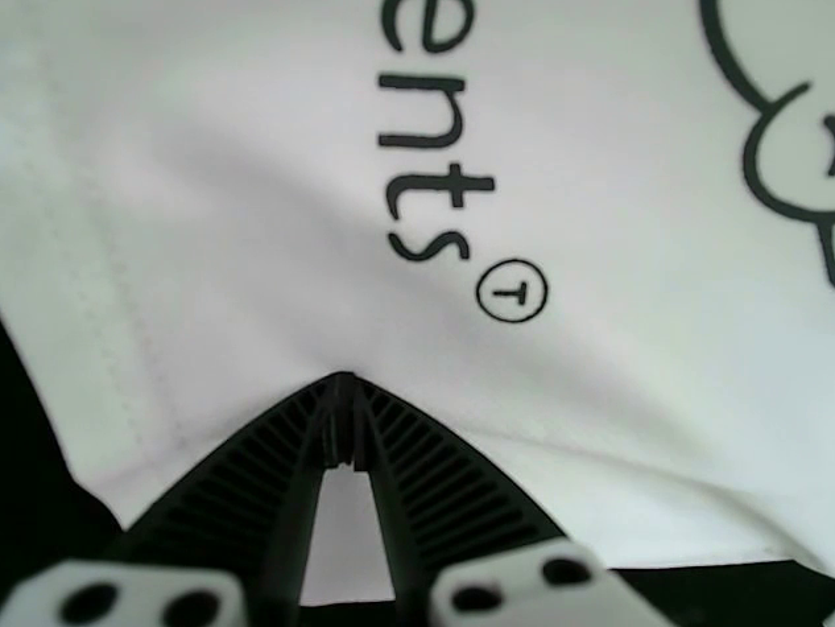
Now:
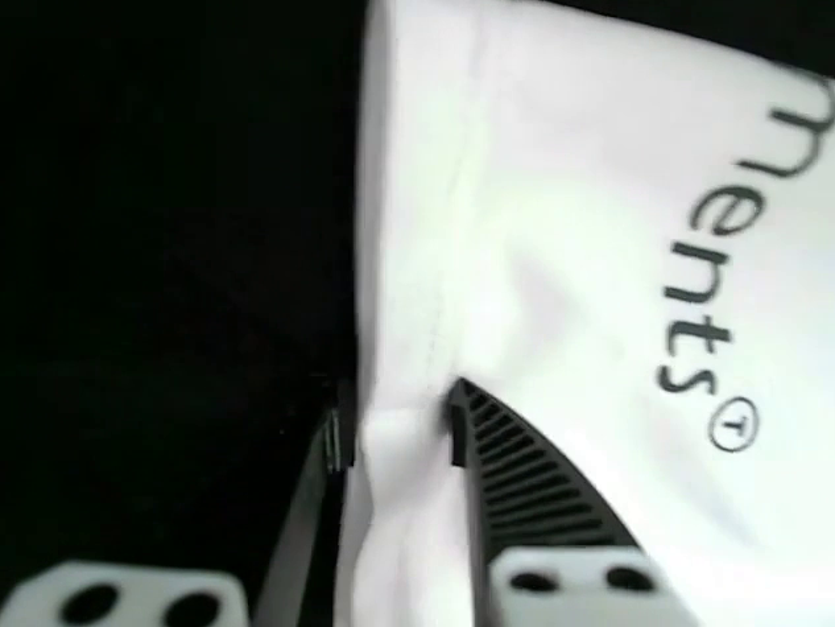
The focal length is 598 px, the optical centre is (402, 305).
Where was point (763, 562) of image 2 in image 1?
[622, 429]
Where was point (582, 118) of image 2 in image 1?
out of view
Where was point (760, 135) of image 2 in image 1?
out of view
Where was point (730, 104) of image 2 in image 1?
out of view
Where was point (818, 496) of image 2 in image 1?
[667, 352]
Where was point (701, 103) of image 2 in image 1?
out of view
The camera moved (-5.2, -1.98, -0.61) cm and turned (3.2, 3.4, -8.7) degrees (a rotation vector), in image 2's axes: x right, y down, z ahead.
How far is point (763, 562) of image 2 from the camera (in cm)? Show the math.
Match in image 1: (622, 429)
Lens distortion: small
Corrected for the turn = (622, 429) rotated by (-3.2, -3.4, 8.7) degrees = (562, 491)
Disparity in x = 562 - 763 = -201 px
Pixels from centre = 562 - 402 = 160 px
Depth = (focal length * move right - pixels from centre * move ahead) / disparity = (598 * (-5.2) - 160 * (-0.61)) / (-201) = (-3109.6 - (-97.6)) / (-201) = -3012 / (-201) = 15.0 cm
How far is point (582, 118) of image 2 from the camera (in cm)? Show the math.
Match in image 1: out of view, so can't triangulate
Depth: about 12.8 cm
